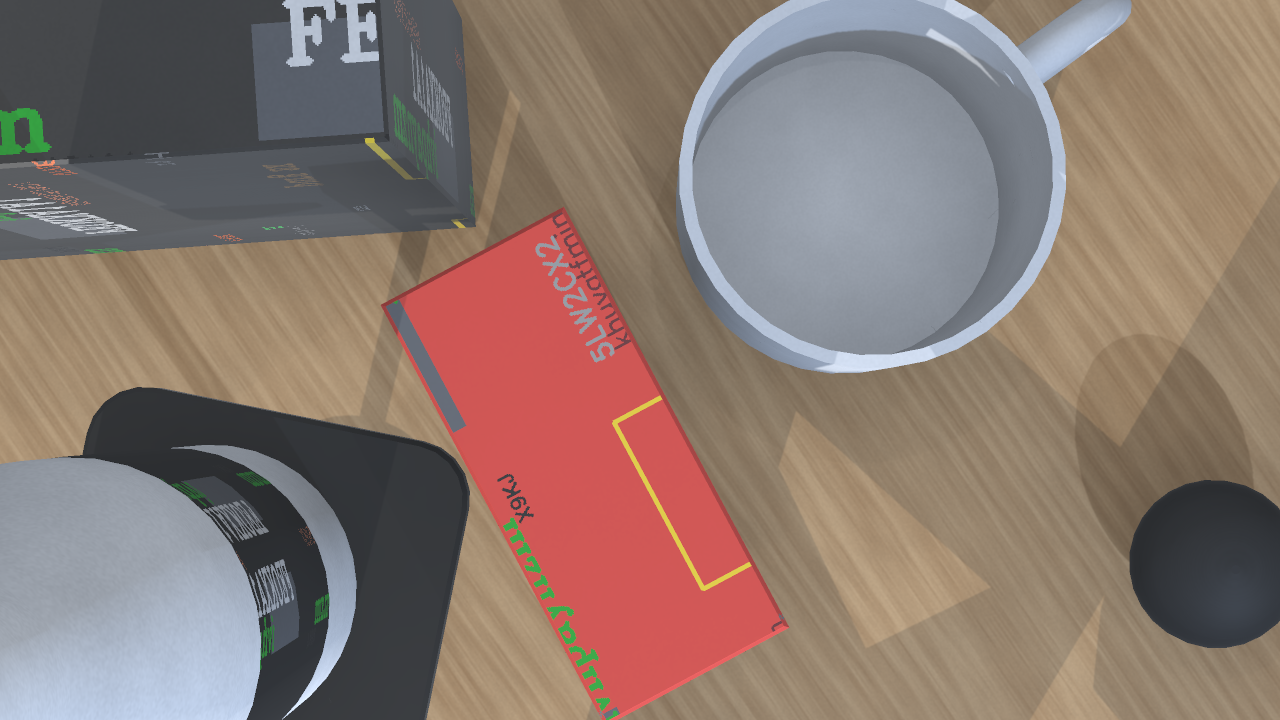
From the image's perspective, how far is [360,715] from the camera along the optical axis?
476 mm

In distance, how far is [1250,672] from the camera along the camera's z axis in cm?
60.9

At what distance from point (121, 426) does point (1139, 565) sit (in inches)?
10.20

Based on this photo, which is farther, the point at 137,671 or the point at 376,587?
the point at 376,587

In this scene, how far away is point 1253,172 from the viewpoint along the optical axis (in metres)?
0.61

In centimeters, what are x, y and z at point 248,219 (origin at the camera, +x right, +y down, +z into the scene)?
(-9.3, -3.3, 54.5)

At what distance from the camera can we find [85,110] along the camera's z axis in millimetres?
413

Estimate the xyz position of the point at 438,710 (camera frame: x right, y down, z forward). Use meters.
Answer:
(-0.053, 0.093, 0.610)

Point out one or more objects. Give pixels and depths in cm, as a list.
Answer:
- box (584, 466): 42.7 cm

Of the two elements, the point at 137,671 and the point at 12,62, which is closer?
the point at 137,671

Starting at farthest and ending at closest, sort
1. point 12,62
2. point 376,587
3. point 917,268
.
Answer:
1. point 917,268
2. point 376,587
3. point 12,62

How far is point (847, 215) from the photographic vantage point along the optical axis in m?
0.61

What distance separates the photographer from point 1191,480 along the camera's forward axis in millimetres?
610

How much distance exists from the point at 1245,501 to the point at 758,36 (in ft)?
0.57

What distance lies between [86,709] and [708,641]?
0.494ft

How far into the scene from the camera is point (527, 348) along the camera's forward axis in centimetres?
42.8

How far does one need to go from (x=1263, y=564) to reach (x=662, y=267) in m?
0.17

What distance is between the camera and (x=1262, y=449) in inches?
24.00
